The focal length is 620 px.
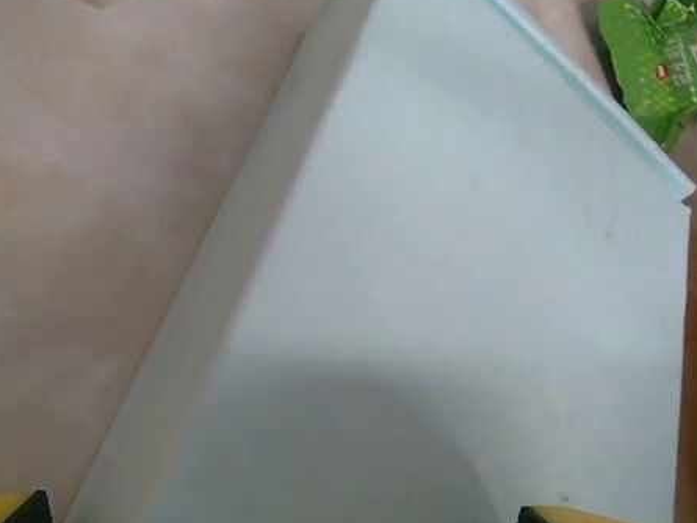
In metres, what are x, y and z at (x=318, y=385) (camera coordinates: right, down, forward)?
(-0.004, 0.017, 0.086)

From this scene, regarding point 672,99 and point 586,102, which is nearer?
point 586,102

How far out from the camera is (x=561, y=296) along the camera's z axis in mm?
125

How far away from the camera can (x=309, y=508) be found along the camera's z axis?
78 mm

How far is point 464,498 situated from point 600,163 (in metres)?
0.086

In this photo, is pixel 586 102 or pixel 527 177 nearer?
pixel 527 177

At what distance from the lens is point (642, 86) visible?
0.267m

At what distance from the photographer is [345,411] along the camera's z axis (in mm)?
87

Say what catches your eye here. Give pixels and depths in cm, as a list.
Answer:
- green wrapper (683,46): 27.2 cm

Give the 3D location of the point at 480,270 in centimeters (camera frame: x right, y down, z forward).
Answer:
(2.3, 0.2, 11.3)

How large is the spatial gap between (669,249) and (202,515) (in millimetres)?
132

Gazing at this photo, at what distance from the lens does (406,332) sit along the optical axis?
9.9 centimetres

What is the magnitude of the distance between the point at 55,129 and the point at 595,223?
0.112 m

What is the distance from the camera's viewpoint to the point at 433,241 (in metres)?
0.108

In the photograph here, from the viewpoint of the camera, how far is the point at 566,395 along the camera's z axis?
11.8 centimetres

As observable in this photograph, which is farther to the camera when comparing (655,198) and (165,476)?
(655,198)

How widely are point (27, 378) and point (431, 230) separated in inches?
2.87

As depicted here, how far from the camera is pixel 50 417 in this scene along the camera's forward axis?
3.84 inches
